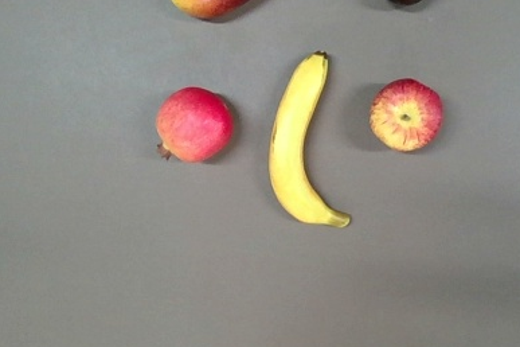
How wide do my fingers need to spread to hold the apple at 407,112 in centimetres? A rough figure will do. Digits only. 7
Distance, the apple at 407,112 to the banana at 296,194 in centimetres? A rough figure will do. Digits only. 15
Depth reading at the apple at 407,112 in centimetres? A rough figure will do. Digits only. 52
